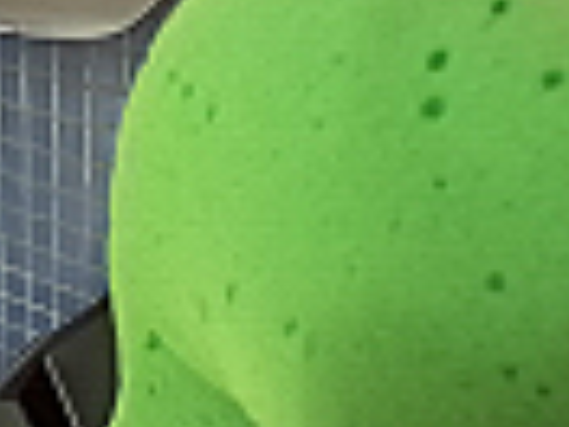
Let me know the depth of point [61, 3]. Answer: About 52.1 cm.
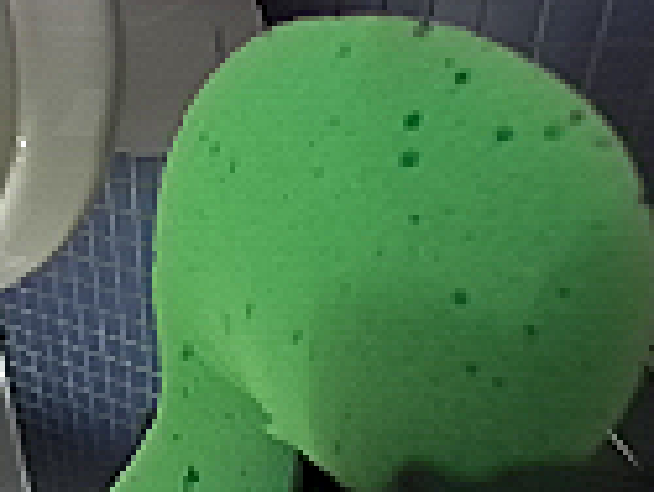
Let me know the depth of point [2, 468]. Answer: About 99.1 cm.
